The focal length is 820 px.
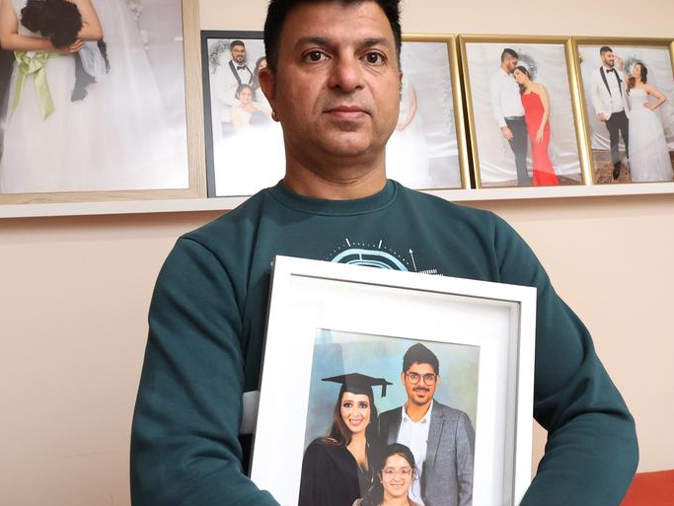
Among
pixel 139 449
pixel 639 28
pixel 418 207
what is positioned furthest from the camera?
pixel 639 28

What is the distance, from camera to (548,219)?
8.59ft

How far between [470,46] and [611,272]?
2.80 ft

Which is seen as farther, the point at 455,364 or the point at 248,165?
the point at 248,165

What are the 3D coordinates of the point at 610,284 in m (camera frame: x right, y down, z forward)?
(0.87, 0.10, 2.66)

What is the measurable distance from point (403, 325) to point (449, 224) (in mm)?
232

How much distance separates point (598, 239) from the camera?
266cm

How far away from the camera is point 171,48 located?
234 centimetres

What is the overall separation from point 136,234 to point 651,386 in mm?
1674

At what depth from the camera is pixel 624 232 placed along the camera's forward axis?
2682mm

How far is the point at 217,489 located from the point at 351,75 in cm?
63

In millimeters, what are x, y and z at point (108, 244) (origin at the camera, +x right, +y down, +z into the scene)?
(-639, -25, 2295)

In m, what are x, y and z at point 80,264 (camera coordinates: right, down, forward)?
(-0.71, 0.03, 2.28)

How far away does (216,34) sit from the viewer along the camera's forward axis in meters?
2.37

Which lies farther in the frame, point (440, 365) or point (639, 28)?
point (639, 28)

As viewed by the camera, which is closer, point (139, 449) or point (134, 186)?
point (139, 449)

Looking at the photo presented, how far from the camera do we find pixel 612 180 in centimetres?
264

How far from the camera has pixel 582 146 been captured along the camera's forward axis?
2.61 meters

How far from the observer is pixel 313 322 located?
3.78ft

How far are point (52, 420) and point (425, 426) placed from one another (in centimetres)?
143

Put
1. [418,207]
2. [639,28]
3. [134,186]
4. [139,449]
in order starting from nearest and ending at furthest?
1. [139,449]
2. [418,207]
3. [134,186]
4. [639,28]

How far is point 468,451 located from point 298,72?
620mm

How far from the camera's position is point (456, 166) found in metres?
2.50
